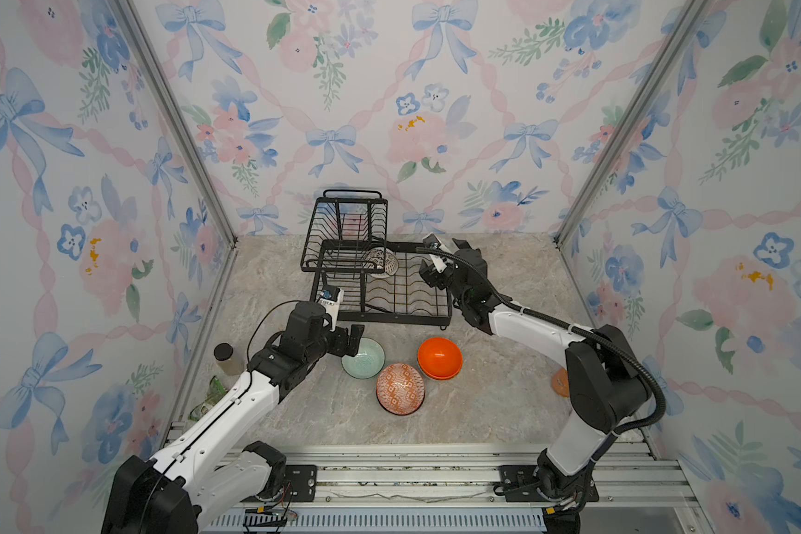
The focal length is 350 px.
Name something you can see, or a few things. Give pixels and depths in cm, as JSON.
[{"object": "pale green ceramic bowl", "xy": [369, 361], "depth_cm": 92.3}, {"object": "orange plastic bowl", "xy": [440, 359], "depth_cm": 89.5}, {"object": "red patterned ceramic bowl", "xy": [400, 387], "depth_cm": 86.7}]
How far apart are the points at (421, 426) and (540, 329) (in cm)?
42.0
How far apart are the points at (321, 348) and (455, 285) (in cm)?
31.7
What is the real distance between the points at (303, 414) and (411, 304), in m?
0.428
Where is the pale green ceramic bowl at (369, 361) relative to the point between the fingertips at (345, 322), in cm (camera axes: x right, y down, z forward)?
5.5, 12.0, 10.1
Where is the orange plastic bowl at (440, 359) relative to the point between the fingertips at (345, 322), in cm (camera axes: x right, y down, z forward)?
23.9, 10.7, 7.2
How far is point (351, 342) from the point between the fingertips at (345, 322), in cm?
9.6
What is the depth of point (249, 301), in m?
1.062
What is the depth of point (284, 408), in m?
0.858
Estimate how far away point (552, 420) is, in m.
0.843
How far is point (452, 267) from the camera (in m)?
0.799
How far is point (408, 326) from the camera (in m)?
1.004
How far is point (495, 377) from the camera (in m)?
0.914
